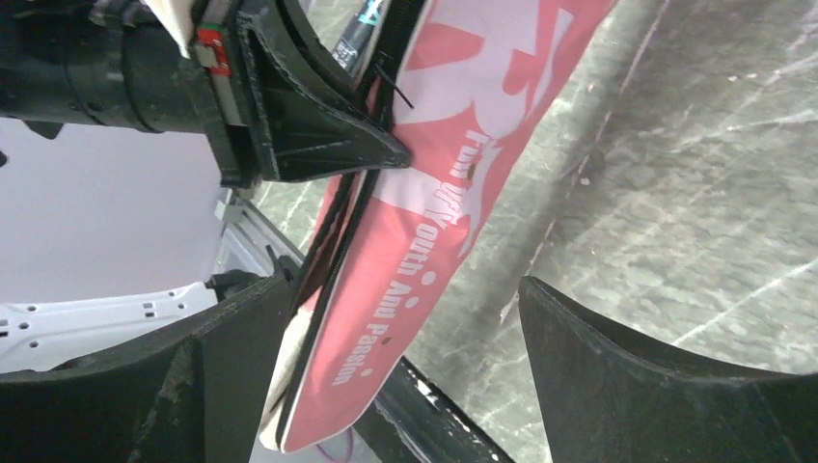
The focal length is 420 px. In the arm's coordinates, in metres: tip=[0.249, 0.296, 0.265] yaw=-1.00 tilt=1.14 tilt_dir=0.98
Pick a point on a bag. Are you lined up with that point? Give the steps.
Bag: at (484, 62)
Spot straight below the gripper: (615, 278)
Gap right in the picture: about -0.007 m
Gap up in the picture: about 0.115 m
Picture right, in the arm's axes = (cos(yaw), sin(yaw)) = (cos(-1.00), sin(-1.00)) = (0.540, -0.841)
Picture up, in the arm's axes = (-sin(yaw), cos(yaw)) = (0.841, 0.540)
Move = gap right * picture right + gap up * picture up = -0.007 * (0.540, -0.841) + 0.115 * (0.841, 0.540) = (0.093, 0.068) m
New position = tip + move = (0.249, 0.296) + (0.093, 0.068) = (0.342, 0.364) m
Length of the move = sqrt(0.093^2 + 0.068^2) = 0.115 m
Lined up (within 0.02 m)? 0.115 >= 0.02, so no
